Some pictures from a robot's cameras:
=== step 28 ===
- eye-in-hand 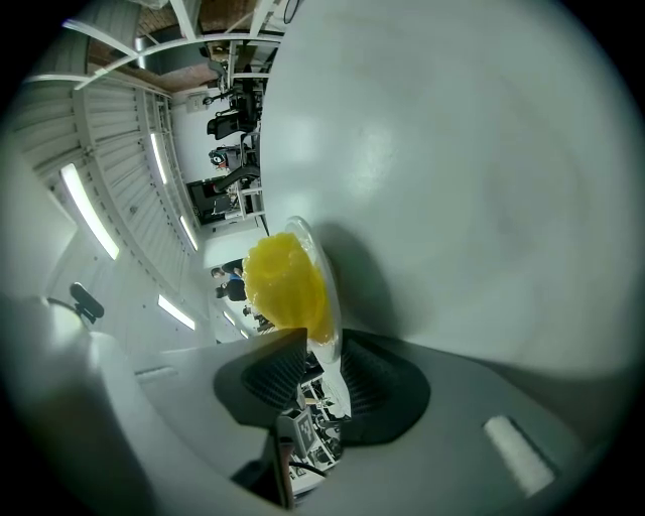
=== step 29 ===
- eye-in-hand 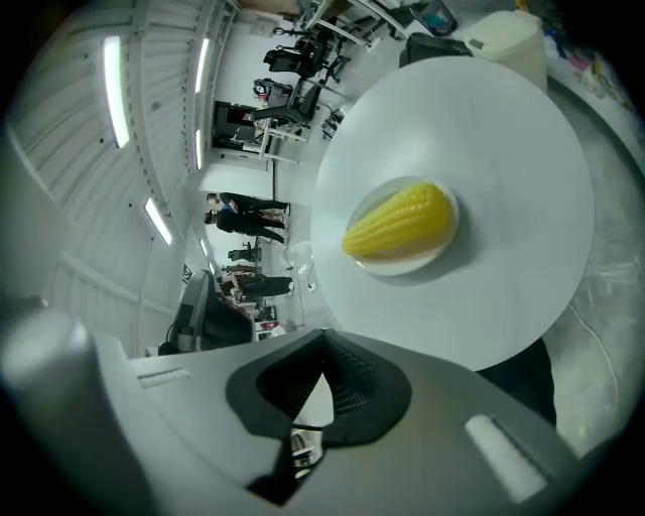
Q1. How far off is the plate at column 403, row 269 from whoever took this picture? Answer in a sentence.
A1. The camera is separated from the plate at column 403, row 269 by 0.17 meters.

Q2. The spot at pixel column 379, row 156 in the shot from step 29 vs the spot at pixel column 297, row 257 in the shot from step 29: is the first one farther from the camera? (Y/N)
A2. N.

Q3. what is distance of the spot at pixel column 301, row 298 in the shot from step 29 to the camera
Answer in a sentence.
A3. Seen from the camera, the spot at pixel column 301, row 298 in the shot from step 29 lies at a depth of 2.11 meters.

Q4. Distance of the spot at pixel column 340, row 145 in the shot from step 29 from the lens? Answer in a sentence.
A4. The spot at pixel column 340, row 145 in the shot from step 29 sits 0.29 meters from the camera.

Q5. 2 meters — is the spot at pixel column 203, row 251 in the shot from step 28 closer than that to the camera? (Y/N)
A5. N.

